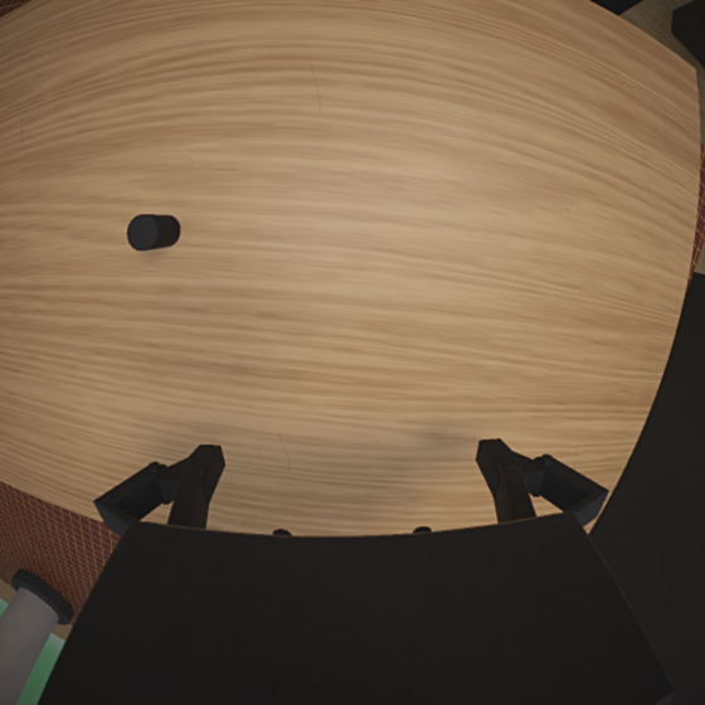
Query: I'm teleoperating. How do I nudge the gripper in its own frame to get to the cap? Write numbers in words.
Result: Eight centimetres left, nine centimetres up and two centimetres forward.
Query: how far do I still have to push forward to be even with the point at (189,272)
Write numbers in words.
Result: Five centimetres.
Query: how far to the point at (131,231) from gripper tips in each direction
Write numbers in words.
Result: Nine centimetres left, nine centimetres up and two centimetres forward.
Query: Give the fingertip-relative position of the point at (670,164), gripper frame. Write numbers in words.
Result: Eighteen centimetres right, fourteen centimetres up and five centimetres forward.
